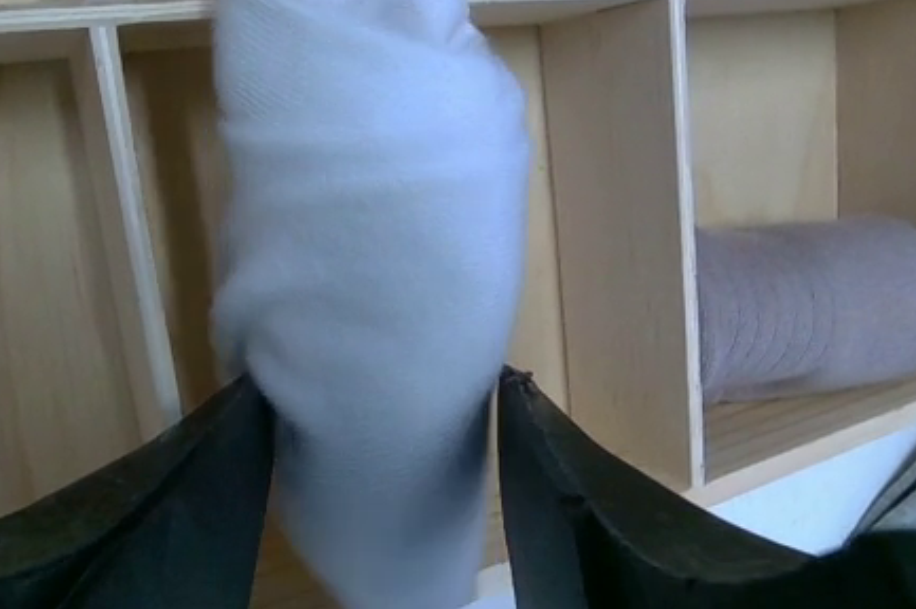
If the two objects were slid sideways until they lined up along the camera's line of sight, which would block the other from view, the white sock seen at (373, 111) or the grey-brown roll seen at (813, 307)?
Options: the white sock | the grey-brown roll
Answer:
the white sock
Picture this frame reflected across its horizontal center line. On which side of the white sock seen at (373, 111), left or right, does the grey-brown roll land?
Options: left | right
Answer:
right
With image x growing to the right, if the target is the white sock seen at (373, 111) and the gripper is at the grey-brown roll, is the error (target x minus gripper x) positive or negative?
Options: positive | negative
Answer:
negative
Would the white sock seen at (373, 111) lead if the white sock seen at (373, 111) and the grey-brown roll got reeled in toward the camera together?
Options: yes | no
Answer:
yes
